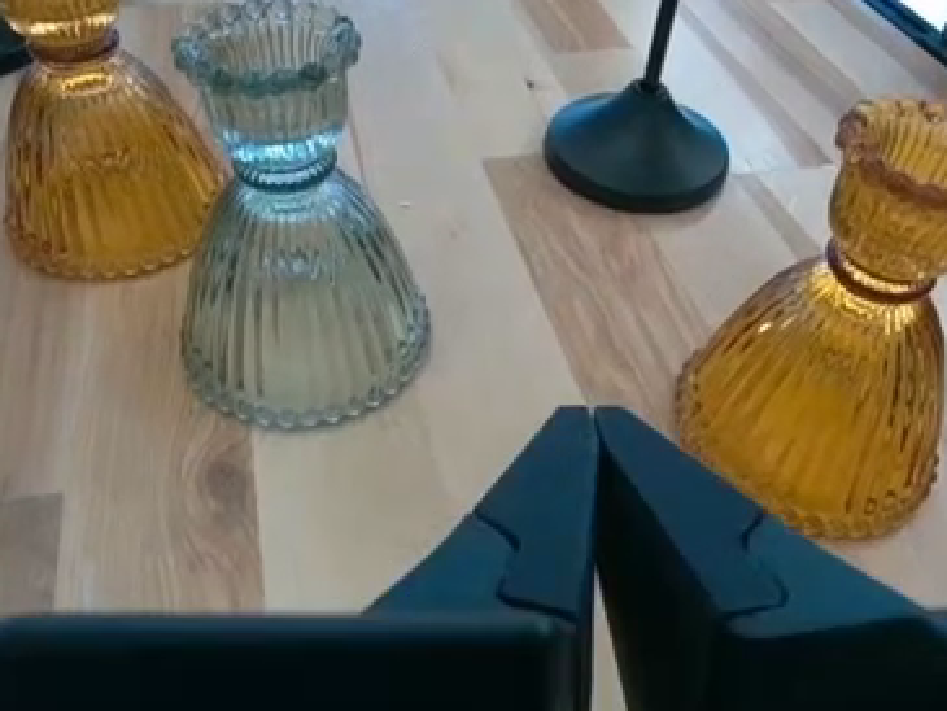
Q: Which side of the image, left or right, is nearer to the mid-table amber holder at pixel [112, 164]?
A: Left.
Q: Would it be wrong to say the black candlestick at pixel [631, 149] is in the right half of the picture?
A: No.
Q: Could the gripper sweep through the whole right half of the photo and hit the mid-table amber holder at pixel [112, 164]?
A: No.
